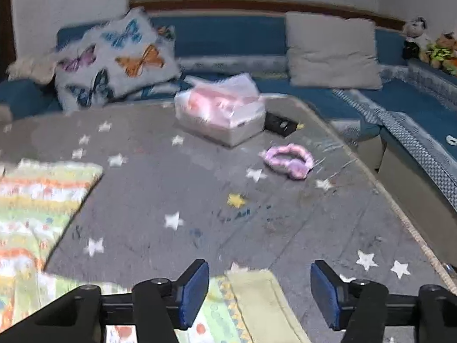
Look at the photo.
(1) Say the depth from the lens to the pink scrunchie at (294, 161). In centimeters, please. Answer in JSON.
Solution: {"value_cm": 41.9}
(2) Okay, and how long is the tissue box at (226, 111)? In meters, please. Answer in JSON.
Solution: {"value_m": 0.140}
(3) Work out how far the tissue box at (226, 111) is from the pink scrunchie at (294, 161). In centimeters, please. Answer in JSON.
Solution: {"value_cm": 12.4}
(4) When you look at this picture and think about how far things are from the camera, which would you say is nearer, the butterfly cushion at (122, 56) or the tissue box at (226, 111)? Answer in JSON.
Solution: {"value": "tissue box"}
